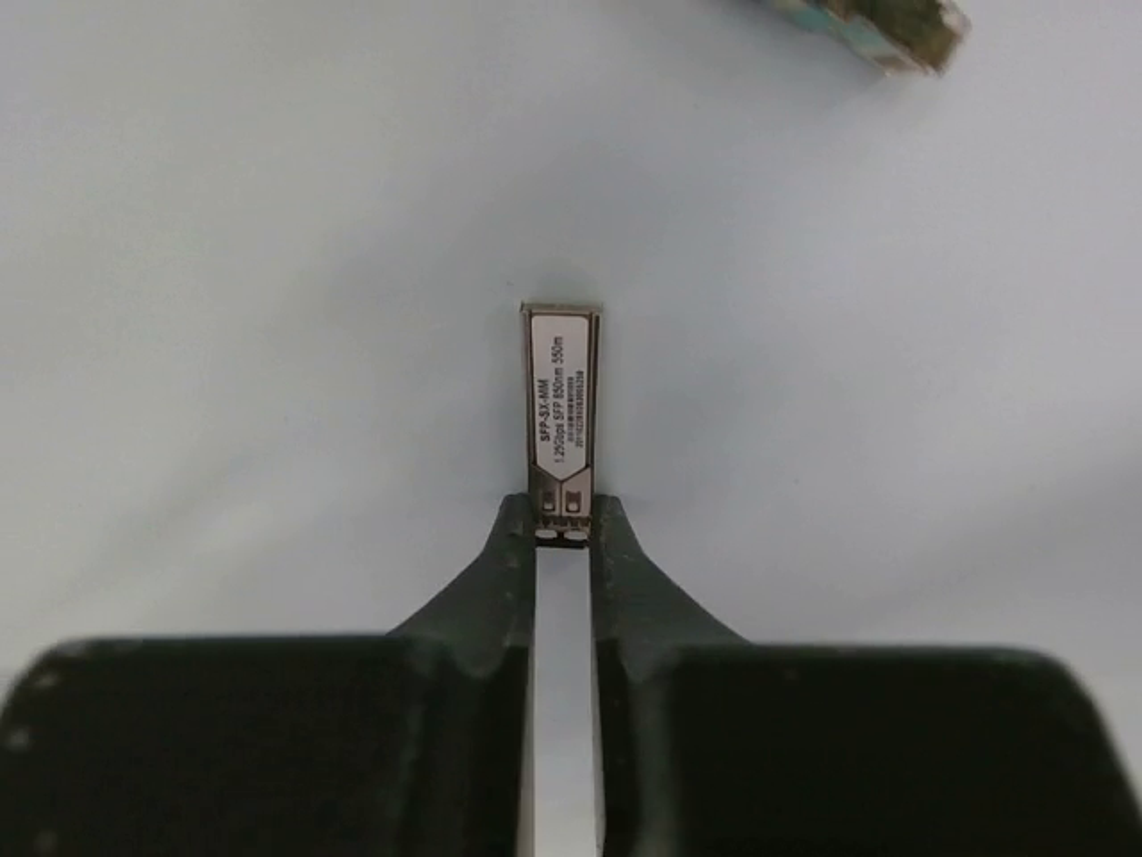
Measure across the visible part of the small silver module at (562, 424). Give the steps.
Physical span ≈ 1.2 cm
Endpoints: (529, 424), (593, 424)
Span in the image = 593 − 529 = 64 px
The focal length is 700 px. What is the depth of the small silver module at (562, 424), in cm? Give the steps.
Distance = focal length × physical span ÷ span in the image = 700 × 1.2 ÷ 64 = 13.1 cm
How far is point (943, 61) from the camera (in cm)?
8.6
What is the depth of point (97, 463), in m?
0.153
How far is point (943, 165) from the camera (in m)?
0.102
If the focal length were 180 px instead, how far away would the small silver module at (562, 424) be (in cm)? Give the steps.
Distance = focal length × physical span ÷ span in the image = 180 × 1.2 ÷ 64 = 3.4 cm
